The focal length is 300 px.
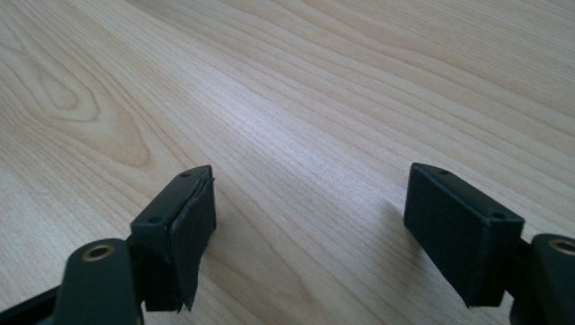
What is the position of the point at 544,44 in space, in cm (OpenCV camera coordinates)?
(13.5, -6.2, 15.4)

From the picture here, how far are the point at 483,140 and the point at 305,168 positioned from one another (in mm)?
77

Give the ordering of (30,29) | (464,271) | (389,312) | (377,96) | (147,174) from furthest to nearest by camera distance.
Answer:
(30,29) → (377,96) → (147,174) → (389,312) → (464,271)

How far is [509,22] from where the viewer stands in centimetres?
16.3

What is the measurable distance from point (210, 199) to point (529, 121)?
0.140 meters

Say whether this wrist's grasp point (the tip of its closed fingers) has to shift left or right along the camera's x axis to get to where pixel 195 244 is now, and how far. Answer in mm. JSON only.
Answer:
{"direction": "left", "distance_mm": 31}

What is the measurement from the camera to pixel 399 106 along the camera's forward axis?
0.133 m

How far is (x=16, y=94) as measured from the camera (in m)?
0.136

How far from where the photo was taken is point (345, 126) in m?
0.127

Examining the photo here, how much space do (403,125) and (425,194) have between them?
0.056 metres

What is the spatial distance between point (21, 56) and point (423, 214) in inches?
7.80

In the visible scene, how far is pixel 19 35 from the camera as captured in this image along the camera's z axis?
0.157 meters

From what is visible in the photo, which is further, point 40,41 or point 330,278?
point 40,41

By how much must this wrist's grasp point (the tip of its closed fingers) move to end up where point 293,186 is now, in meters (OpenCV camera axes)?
(-0.006, 0.003, 0.001)

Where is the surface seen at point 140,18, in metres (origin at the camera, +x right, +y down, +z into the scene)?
(-0.083, -0.081, 0.165)

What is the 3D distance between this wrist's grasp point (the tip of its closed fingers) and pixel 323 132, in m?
0.025

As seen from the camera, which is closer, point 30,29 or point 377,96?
point 377,96

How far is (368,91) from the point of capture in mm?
137

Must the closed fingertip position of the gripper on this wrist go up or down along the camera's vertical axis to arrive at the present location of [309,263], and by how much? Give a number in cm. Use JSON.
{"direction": "down", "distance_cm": 2.7}

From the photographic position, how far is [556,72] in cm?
14.4

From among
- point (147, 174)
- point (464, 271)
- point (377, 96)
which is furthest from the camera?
point (377, 96)

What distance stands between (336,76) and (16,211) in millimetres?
141

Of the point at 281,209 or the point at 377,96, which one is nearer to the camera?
the point at 281,209

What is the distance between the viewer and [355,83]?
14.0 centimetres

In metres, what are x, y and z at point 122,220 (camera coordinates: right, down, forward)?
(-0.059, 0.021, 0.106)

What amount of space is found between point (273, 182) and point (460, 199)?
6.5 cm

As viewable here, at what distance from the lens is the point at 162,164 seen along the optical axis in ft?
0.385
